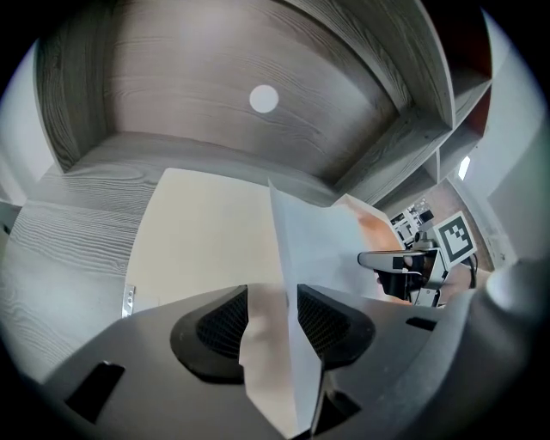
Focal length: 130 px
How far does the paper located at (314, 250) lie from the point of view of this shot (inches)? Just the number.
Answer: 6.0
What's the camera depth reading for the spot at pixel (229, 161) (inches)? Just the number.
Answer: 8.6
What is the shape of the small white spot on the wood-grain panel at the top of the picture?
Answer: Round
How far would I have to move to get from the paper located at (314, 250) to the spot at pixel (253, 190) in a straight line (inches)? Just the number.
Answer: 4.8
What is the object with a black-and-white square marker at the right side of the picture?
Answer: It is a second gripper device.
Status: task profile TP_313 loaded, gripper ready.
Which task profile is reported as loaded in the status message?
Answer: The loaded task profile is TP_313.
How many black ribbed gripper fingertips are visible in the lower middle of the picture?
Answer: Two
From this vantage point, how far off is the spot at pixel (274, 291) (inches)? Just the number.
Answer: 5.3
